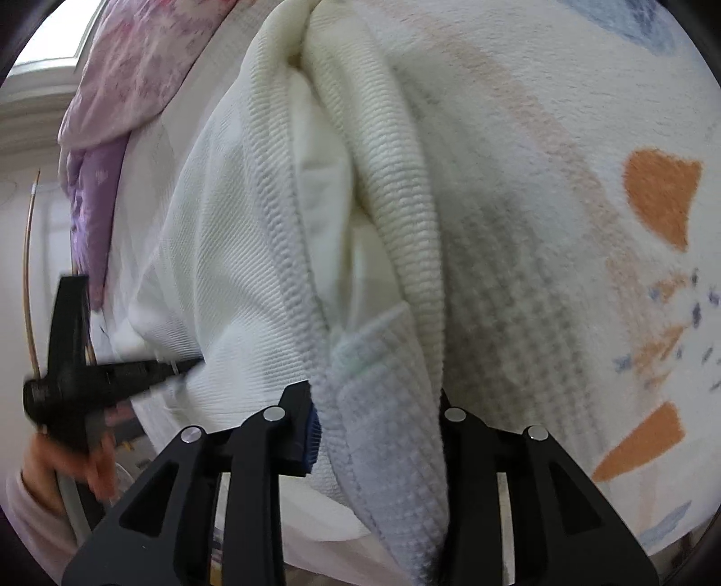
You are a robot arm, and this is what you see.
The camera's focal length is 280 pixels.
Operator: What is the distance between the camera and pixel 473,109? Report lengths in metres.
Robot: ~0.112 m.
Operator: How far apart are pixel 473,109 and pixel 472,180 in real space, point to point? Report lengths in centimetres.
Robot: ~4.1 cm.
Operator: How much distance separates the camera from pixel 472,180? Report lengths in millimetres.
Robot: ~122 mm.
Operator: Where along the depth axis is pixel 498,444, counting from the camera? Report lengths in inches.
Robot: ~2.7 in.
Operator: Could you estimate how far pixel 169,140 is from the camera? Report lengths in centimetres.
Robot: ~28.5 cm.
